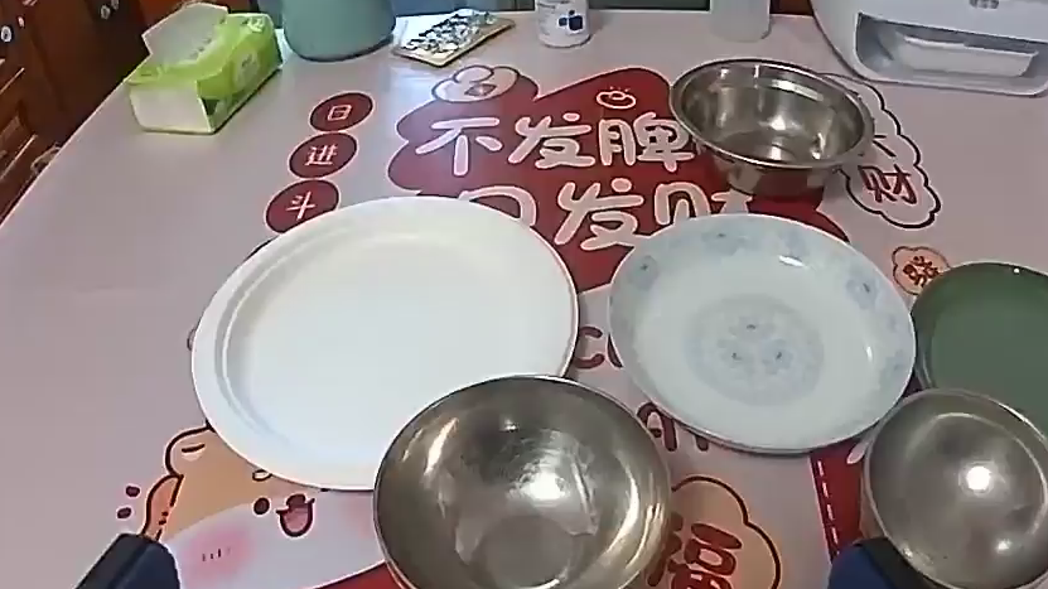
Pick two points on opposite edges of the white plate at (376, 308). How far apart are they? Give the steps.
Real size ≈ 23.1 cm
Edge pixels: (213, 428), (538, 234)
Size in pixels = sqrt((538 - 213)^2 + (428 - 234)^2) = 378 px
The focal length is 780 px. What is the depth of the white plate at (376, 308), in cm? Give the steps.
Distance = focal length * real size / size in pixels = 780 * 23.1 / 378 = 47.7 cm
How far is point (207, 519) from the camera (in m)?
0.39
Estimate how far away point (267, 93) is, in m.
0.70
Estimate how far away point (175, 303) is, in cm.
50.5
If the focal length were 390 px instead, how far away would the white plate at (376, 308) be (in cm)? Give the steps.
Distance = focal length * real size / size in pixels = 390 * 23.1 / 378 = 23.8 cm
